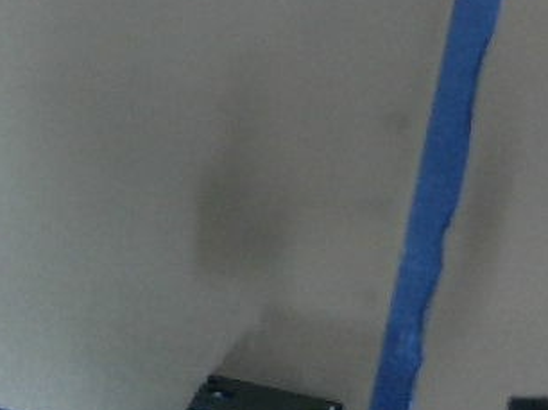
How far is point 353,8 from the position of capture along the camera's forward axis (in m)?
0.191

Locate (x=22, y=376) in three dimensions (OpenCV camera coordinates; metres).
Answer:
(-0.061, 0.042, 0.202)

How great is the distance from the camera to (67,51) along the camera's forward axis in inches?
7.71

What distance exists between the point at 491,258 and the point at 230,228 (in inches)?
2.31

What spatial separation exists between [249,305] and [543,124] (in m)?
0.077

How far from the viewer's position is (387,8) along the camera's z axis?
0.191 meters

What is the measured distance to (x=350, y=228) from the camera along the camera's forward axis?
0.639ft

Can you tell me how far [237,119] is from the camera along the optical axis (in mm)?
194

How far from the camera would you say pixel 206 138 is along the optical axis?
0.195 metres

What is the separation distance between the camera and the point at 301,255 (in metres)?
0.196

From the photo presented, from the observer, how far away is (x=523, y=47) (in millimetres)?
189

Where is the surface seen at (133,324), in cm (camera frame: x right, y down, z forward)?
(-3.4, 2.9, 20.0)

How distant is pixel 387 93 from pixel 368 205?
0.026 m

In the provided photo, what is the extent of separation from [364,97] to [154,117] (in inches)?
1.94

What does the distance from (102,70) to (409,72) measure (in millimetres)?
72

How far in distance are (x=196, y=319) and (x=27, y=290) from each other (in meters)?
0.042

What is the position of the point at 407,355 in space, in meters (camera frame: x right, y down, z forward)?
(0.030, 0.034, 0.196)

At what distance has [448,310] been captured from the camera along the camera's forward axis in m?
0.195
